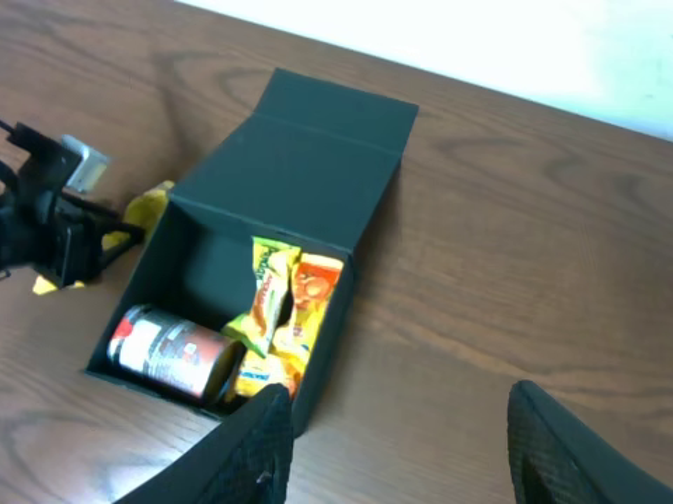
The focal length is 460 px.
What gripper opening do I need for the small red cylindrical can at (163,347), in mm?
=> about 62 mm
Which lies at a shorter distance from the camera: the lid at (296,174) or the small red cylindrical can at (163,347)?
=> the small red cylindrical can
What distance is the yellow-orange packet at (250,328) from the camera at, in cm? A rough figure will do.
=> about 46 cm
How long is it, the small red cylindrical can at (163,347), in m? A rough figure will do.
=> about 0.11 m
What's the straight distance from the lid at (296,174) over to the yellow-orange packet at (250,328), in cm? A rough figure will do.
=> about 18 cm
